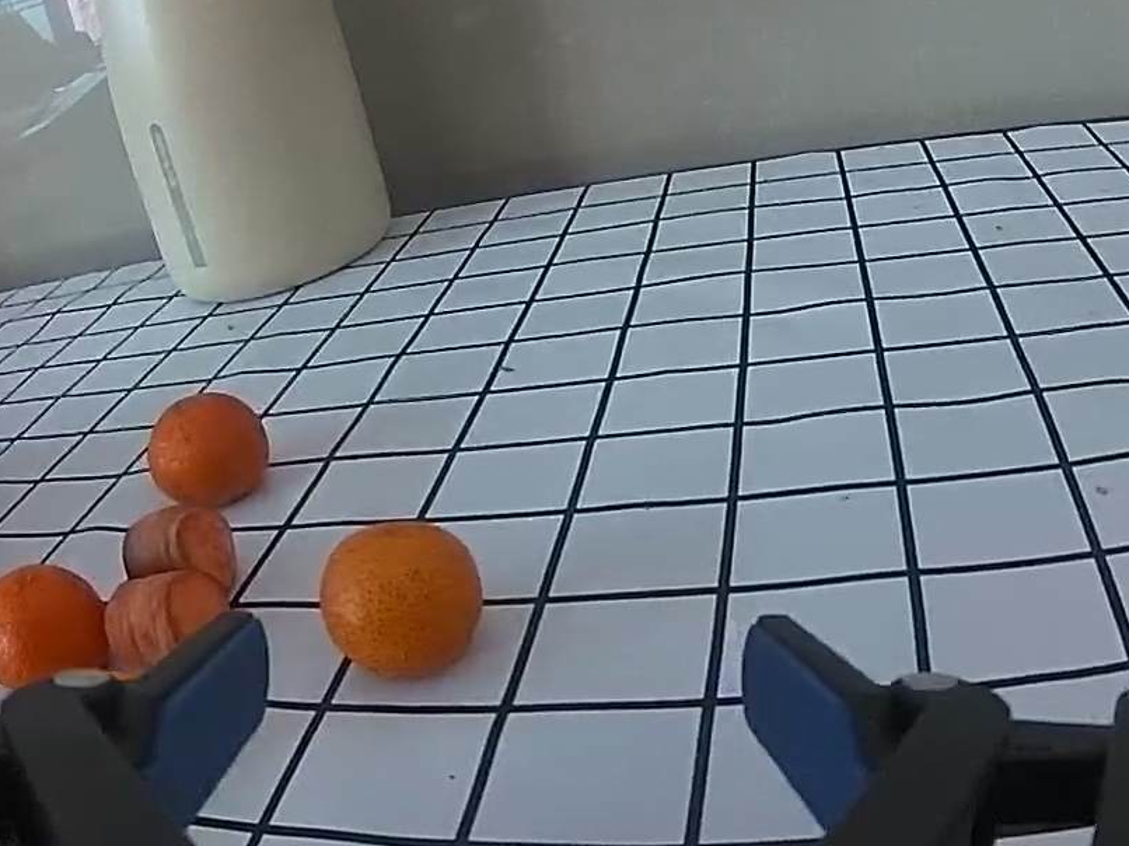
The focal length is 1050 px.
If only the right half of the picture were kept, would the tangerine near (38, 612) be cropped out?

Yes.

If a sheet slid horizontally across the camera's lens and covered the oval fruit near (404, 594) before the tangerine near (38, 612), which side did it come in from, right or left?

Right.

